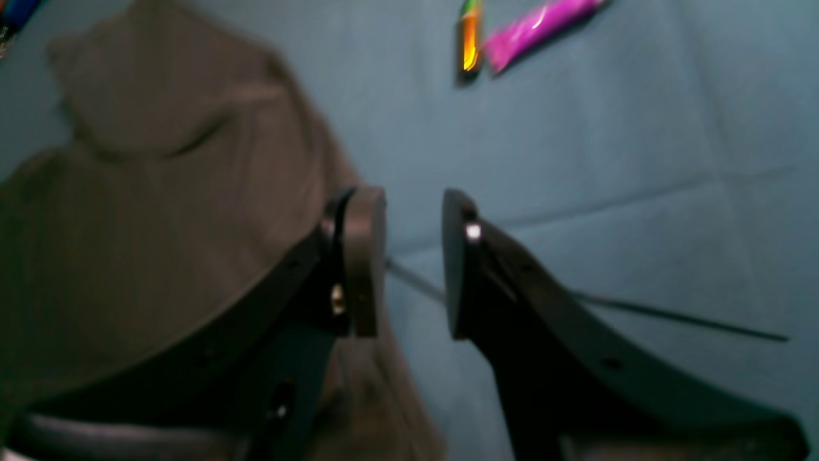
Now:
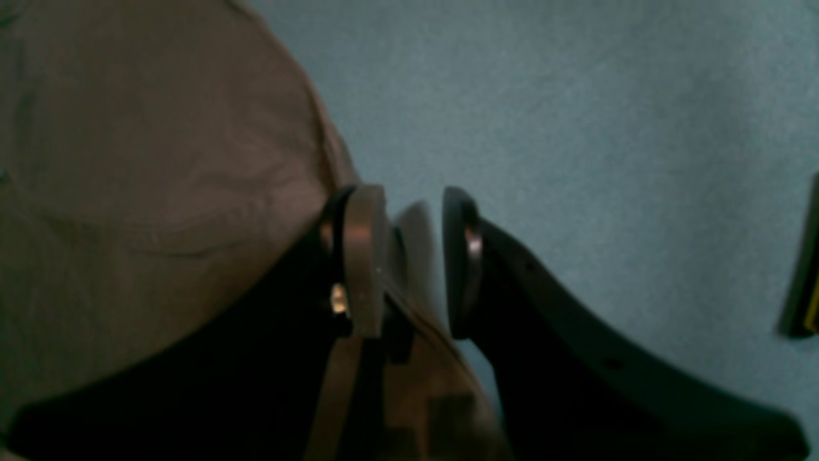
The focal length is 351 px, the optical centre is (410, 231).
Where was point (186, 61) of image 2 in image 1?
[195, 51]
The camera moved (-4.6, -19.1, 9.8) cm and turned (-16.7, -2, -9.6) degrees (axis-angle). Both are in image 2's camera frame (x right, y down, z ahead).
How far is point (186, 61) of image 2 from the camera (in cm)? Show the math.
Match in image 1: (195, 51)
Lens distortion: small
With the camera's turn undone = (195, 51) rotated by (16.7, 2, 9.6) degrees = (210, -144)
Parallax in y = -144 - 61 = -205 px
Pixels from centre = -144 - 231 = -375 px
Depth = (focal length * move down - pixels from centre * move ahead) / parallax = (351 * (-19.1) - (-375) * 9.8) / (-205) = (-6704.1 - (-3675)) / (-205) = -3029.1 / (-205) = 14.8 cm
